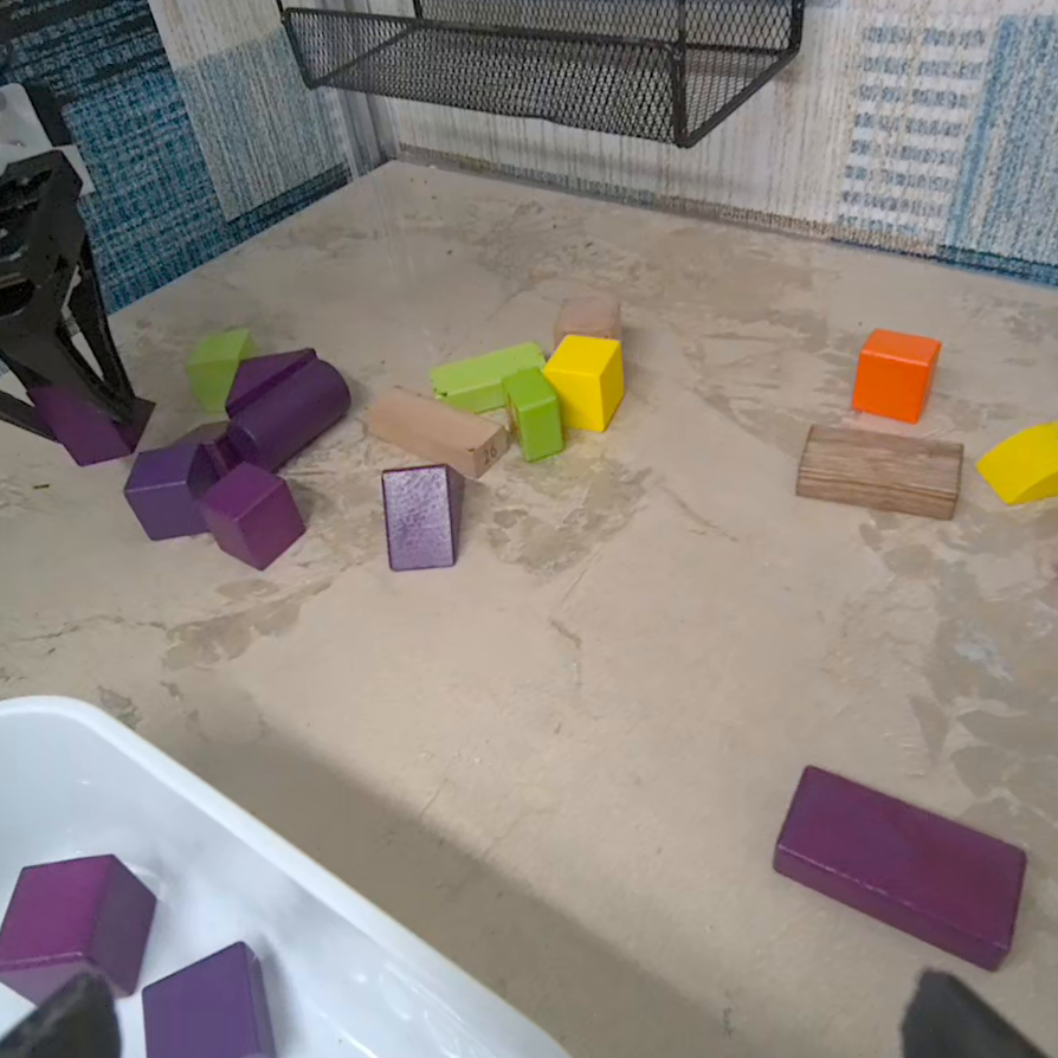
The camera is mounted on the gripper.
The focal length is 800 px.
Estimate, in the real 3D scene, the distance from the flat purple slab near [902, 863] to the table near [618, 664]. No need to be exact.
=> about 0.11 m
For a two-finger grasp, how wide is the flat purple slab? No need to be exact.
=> about 0.03 m
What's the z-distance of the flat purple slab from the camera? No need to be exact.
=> about 0.22 m
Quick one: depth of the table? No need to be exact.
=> about 0.30 m
